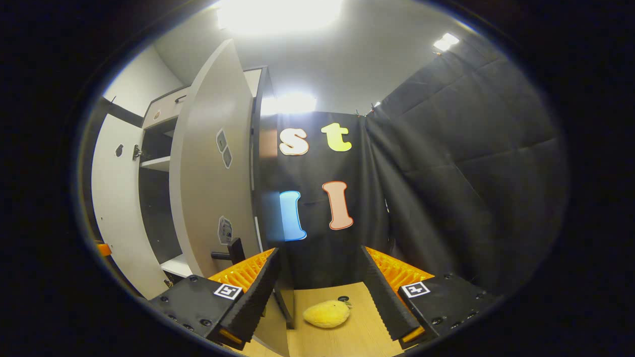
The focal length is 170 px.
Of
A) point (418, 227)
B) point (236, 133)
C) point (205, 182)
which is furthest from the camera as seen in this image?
point (418, 227)

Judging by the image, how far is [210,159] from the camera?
0.171 m

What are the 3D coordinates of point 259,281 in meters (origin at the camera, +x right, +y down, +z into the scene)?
(-0.039, 0.077, 0.081)

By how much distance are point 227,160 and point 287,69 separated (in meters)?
2.084

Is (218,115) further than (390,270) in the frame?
Yes

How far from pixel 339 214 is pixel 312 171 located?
0.317 meters

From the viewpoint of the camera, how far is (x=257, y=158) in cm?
34.0

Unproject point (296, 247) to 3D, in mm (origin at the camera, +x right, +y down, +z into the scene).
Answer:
(-112, 403, 756)

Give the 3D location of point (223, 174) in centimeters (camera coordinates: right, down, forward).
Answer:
(-13.8, -0.8, 20.7)

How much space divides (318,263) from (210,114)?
90.2cm

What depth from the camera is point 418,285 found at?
0.058 meters

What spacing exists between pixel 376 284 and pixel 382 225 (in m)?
0.907

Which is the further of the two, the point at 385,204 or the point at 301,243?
the point at 385,204

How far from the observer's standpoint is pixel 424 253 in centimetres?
55.5

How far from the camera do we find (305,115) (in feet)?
3.628

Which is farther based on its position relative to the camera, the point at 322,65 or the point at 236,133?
the point at 322,65

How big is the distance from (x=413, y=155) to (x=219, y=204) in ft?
2.785

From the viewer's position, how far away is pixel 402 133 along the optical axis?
2.649 feet

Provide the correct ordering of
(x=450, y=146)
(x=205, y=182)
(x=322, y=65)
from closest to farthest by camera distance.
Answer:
(x=205, y=182)
(x=450, y=146)
(x=322, y=65)

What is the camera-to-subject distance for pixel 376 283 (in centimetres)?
8.3

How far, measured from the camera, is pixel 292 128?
100.3 centimetres

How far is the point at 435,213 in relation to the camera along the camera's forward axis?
0.561 meters

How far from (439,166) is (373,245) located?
25.19 inches
